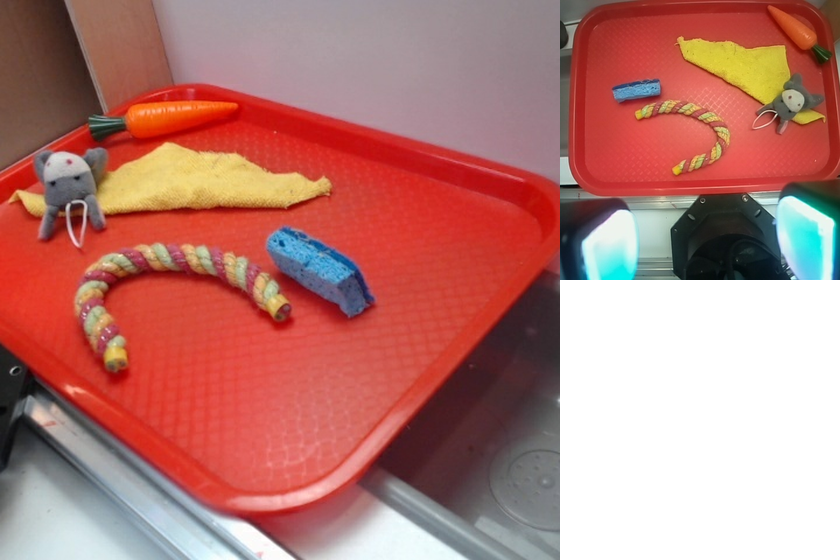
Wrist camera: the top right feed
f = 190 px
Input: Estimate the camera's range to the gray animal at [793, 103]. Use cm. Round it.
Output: 24 centimetres.
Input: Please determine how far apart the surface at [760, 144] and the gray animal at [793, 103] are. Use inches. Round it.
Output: 3 inches.
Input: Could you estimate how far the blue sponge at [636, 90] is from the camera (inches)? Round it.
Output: 11 inches.
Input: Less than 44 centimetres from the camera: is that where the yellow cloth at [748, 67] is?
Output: Yes.
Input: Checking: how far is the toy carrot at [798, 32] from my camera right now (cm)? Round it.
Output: 28 centimetres.
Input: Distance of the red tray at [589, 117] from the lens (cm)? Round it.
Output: 29 centimetres.
